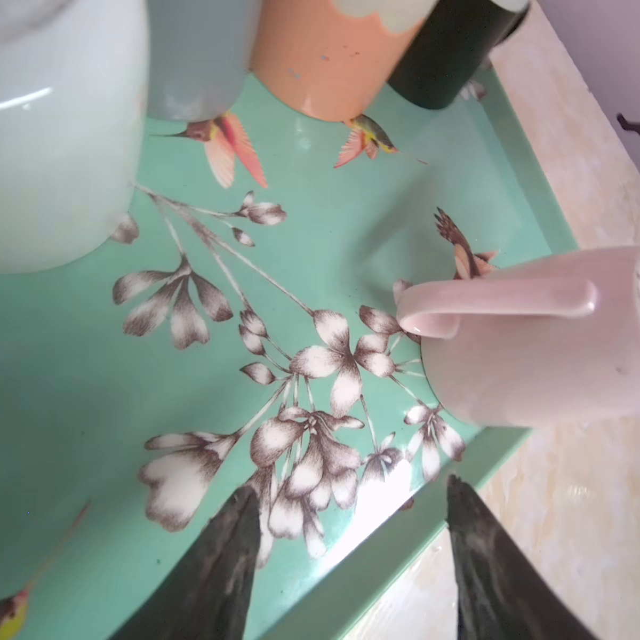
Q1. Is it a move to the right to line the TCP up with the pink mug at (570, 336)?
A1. Yes

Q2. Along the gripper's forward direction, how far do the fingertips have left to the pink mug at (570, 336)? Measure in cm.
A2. About 5.9 cm

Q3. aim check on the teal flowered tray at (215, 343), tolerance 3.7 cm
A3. No

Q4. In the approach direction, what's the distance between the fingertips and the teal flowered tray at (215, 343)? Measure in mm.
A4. About 71 mm

